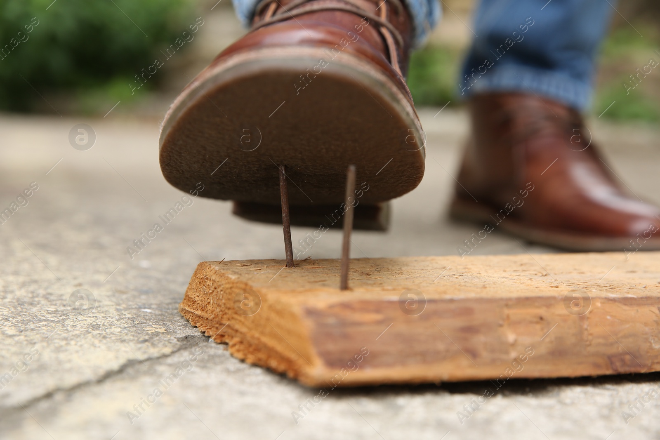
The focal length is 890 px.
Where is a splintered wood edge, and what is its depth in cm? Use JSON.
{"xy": [238, 326], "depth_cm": 36.6}
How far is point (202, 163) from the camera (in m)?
0.382
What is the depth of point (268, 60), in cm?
34.6
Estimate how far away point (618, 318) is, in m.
0.364
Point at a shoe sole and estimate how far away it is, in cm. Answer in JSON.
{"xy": [292, 130], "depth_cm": 36.0}
